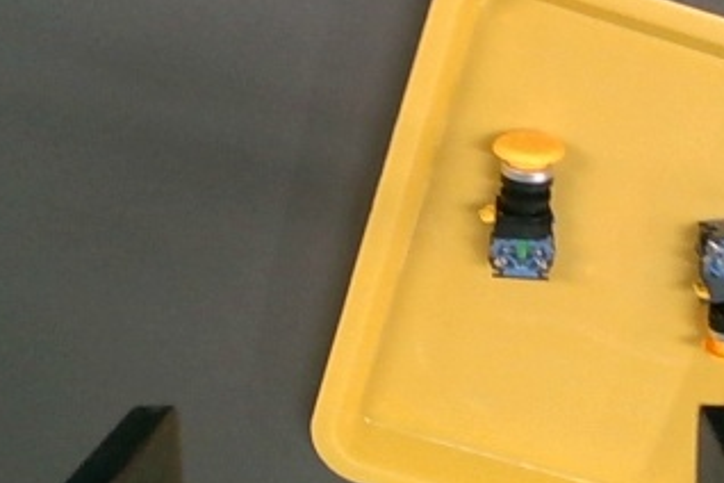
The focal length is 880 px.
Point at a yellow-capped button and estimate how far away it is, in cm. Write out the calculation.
Pixel: (527, 151)
Edges: (492, 150), (563, 150)
Size in pixels = 563 - 492 = 71 px
Physical size ≈ 3.8 cm
Depth = focal length × physical size / size in pixels = 880 × 3.8 / 71 = 47.1 cm
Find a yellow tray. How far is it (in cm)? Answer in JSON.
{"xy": [531, 406], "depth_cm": 55.0}
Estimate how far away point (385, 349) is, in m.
0.540
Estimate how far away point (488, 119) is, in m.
0.501
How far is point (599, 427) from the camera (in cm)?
55.2
